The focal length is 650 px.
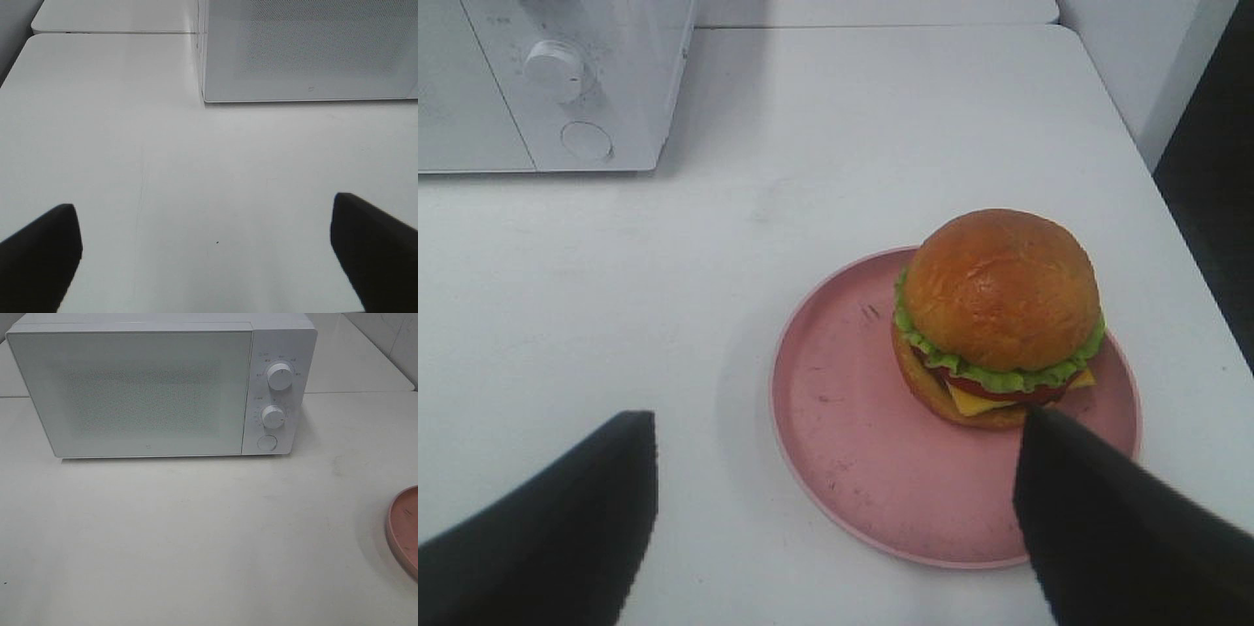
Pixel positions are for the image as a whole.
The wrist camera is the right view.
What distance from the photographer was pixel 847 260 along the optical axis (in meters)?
0.474

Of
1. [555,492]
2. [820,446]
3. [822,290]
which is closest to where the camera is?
[555,492]

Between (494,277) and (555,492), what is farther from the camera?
(494,277)

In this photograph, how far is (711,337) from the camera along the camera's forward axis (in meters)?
0.431

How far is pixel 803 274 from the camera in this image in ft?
1.526

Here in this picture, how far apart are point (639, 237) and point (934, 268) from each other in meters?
0.247

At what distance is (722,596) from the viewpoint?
0.330 meters

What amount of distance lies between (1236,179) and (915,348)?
1.601 meters

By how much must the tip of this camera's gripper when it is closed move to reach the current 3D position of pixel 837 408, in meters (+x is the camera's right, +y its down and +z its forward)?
(0.000, 0.042, 0.274)

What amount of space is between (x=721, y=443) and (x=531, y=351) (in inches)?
5.70

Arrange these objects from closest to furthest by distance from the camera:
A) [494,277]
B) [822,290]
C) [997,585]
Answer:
[997,585] < [822,290] < [494,277]

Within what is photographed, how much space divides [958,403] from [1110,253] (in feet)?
0.677

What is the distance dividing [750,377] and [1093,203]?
303 millimetres

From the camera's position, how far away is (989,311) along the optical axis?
0.325 metres

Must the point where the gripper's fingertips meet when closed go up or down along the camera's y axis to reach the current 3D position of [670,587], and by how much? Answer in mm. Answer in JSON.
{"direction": "down", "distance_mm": 121}

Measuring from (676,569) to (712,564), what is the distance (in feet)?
0.061

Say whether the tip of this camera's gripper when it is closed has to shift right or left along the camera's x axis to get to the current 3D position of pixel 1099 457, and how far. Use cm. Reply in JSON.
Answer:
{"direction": "right", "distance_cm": 3.9}

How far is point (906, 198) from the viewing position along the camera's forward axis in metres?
0.518

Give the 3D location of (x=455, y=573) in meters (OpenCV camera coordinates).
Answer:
(-0.040, 0.030, 0.068)

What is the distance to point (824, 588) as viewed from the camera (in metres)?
0.332

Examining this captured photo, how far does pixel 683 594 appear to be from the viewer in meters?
0.331

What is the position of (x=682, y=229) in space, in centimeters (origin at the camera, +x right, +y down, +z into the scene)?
(-11.6, -4.4, 49.4)

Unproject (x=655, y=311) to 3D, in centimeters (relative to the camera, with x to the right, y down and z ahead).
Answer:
(-12.3, 1.6, 44.5)

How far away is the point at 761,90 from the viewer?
24.01 inches

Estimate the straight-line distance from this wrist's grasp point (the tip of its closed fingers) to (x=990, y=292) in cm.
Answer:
22.2

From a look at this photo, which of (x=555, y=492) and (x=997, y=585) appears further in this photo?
(x=997, y=585)

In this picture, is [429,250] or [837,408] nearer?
[837,408]
